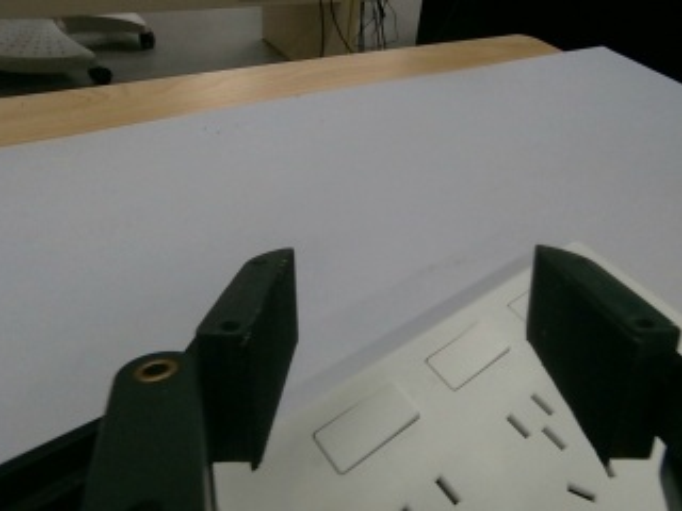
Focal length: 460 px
Guess how far the power strip at 469,424 is from the lens. Answer in inches. Number only. 5.3
Find which of the point at 397,184 and the point at 82,94 lies farther from the camera. point at 82,94
Are the camera and the point at 461,303 separated by more than 3.3 inches? yes
